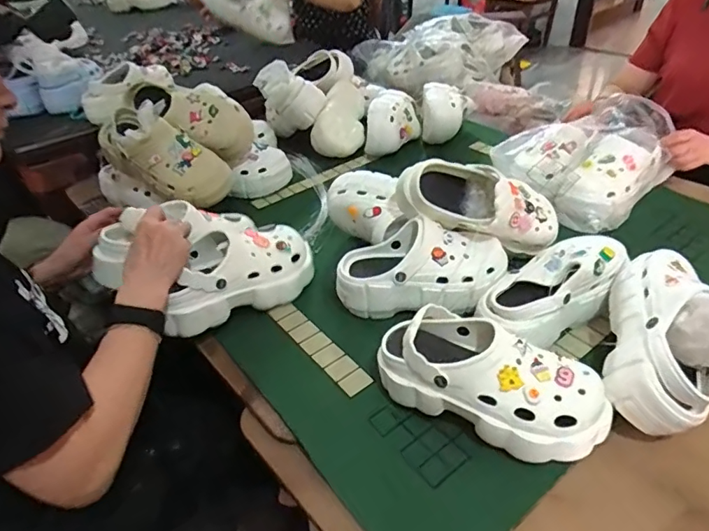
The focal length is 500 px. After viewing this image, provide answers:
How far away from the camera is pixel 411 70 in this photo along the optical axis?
1.466 meters

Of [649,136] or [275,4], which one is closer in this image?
[649,136]

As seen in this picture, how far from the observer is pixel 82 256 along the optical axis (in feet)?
2.525

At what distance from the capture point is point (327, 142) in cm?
116.8

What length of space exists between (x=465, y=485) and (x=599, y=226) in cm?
51.8

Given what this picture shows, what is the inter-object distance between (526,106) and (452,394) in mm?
1047

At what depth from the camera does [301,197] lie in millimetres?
1067

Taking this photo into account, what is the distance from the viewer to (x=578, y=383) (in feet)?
1.779

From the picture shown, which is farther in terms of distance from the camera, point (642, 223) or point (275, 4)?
point (275, 4)

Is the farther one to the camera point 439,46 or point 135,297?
point 439,46

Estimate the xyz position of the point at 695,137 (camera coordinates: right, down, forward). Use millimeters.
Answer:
(616, -232, 908)

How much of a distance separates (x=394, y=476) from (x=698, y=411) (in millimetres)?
327

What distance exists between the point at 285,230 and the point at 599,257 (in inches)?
17.73

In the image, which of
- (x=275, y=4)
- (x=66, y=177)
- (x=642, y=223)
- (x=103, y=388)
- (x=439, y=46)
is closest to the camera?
(x=103, y=388)

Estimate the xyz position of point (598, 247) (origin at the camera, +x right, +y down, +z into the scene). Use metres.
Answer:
(0.338, -0.025, 0.695)

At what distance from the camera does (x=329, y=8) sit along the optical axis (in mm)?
1732

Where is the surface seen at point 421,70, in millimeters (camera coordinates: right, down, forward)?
(196, -567, 1453)

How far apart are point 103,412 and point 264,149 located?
0.651m

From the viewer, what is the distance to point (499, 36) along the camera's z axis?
1516mm

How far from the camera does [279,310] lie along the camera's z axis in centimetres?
75.5

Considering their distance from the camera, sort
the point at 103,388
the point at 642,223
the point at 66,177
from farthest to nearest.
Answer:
the point at 66,177 → the point at 642,223 → the point at 103,388

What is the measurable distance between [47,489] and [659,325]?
0.655 meters

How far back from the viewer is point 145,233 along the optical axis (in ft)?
2.171
